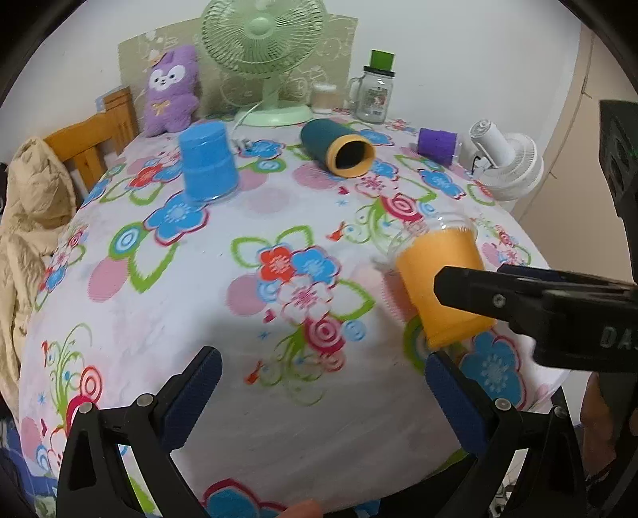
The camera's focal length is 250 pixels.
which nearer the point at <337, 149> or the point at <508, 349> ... the point at <508, 349>
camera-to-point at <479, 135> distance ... 536 mm
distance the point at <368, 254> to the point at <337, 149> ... 138 mm
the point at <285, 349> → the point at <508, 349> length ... 198 mm
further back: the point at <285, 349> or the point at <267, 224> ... the point at <267, 224>
